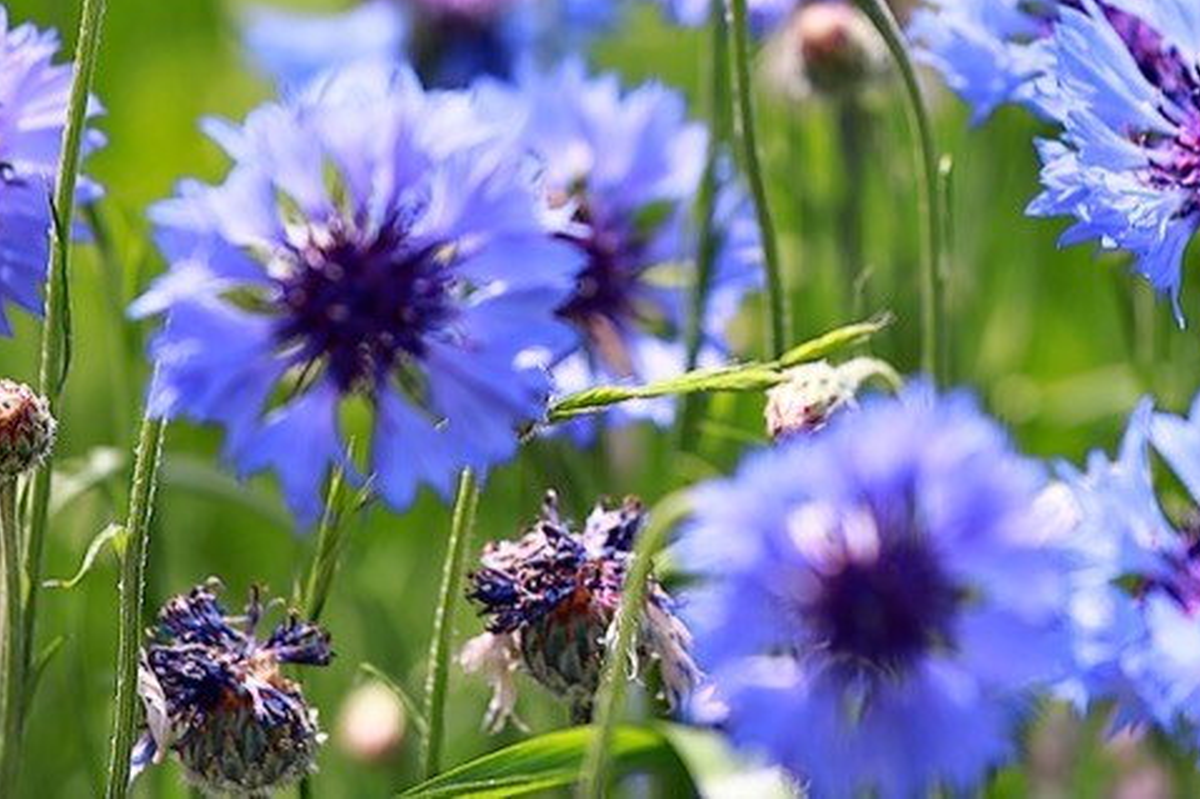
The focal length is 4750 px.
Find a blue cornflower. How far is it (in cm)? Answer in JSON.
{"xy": [362, 289], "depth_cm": 43.4}
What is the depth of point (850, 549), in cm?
39.0
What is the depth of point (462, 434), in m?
0.429
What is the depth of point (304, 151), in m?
0.433
